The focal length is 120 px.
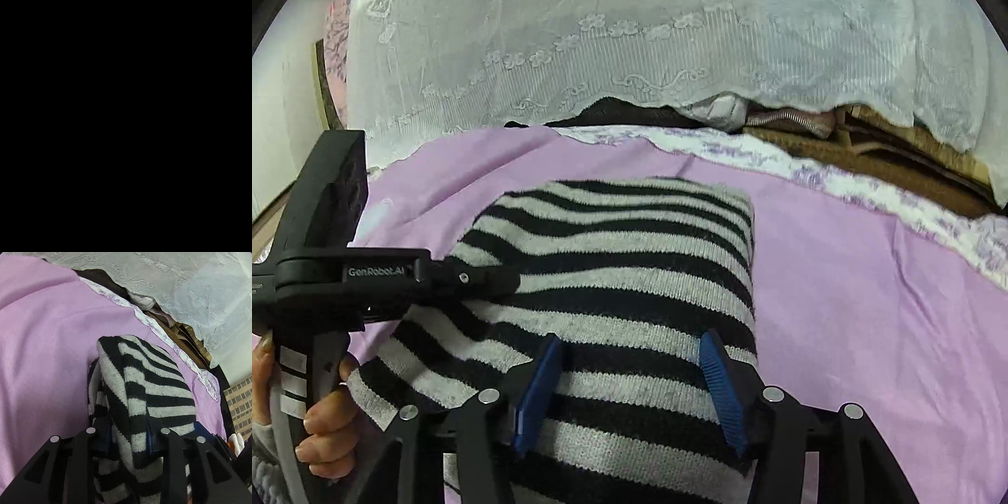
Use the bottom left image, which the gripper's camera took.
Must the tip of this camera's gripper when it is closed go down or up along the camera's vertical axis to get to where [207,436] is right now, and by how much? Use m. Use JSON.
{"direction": "down", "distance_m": 0.062}

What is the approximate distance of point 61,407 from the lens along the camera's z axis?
0.309ft

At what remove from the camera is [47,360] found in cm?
10.2

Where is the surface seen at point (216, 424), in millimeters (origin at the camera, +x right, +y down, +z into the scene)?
(438, 225, 425)

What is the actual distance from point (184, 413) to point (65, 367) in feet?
0.530

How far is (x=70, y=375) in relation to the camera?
0.373ft

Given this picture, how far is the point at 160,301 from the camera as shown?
1.272ft

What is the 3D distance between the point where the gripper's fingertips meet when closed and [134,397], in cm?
4.8

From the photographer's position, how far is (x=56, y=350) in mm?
114

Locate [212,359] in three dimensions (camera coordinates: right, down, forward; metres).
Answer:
(0.634, -0.141, 0.701)

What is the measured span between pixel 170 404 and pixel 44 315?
0.670ft

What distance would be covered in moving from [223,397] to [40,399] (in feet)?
3.256

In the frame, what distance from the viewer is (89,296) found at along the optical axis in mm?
207

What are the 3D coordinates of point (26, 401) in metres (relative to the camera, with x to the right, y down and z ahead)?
(-0.084, 0.020, 0.073)

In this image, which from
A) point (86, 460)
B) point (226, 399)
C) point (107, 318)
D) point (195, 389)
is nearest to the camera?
point (86, 460)

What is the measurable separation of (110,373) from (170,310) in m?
0.464

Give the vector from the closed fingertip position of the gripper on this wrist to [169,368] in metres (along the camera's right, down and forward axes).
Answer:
(0.069, -0.052, 0.053)

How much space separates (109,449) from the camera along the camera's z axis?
0.227 feet

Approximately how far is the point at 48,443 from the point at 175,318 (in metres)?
0.557

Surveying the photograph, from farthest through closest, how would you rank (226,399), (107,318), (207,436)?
(226,399) → (107,318) → (207,436)

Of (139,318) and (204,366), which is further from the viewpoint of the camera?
(204,366)

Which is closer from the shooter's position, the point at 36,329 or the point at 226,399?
the point at 36,329

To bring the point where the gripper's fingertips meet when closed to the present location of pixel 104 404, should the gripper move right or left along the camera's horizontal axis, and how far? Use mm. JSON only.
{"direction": "left", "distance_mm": 20}

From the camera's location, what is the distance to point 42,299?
12.1cm

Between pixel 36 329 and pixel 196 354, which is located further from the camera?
pixel 196 354

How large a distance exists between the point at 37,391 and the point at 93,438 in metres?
0.064

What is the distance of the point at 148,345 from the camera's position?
0.584 ft
